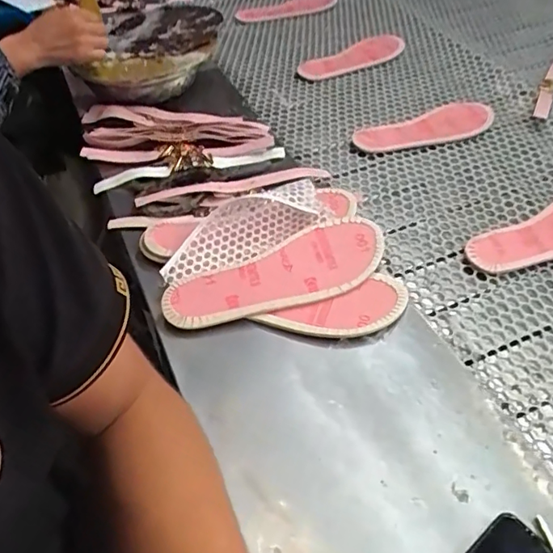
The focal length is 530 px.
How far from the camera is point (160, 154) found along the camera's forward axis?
0.718 meters

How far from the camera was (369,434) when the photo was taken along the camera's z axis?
0.458 meters

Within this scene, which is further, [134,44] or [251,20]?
[251,20]

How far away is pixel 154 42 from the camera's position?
2.681 feet

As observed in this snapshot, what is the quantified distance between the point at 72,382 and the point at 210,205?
0.399m

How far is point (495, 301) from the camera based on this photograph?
1.891 feet

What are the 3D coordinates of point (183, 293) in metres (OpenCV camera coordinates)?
(-0.095, 0.018, 0.539)

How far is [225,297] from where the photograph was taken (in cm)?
54.5

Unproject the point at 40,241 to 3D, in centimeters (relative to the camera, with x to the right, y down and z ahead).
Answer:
(-11.4, -1.7, 25.6)

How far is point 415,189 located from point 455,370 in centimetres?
29.5

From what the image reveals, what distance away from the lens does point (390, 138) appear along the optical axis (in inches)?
30.98

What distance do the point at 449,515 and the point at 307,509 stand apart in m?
0.109

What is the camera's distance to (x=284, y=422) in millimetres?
469

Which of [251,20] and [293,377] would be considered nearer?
[293,377]

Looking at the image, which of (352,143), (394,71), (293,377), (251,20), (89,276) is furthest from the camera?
(251,20)

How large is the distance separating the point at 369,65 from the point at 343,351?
608 mm

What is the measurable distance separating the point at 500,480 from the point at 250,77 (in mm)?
757

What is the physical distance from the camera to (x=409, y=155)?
765 millimetres

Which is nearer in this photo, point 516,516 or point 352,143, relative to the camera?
point 516,516

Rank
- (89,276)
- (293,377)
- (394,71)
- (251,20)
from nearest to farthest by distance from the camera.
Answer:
(89,276), (293,377), (394,71), (251,20)

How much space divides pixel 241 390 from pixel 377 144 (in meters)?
0.443

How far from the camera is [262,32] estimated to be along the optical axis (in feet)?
3.200

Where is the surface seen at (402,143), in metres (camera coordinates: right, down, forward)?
(0.184, -0.195, 0.774)
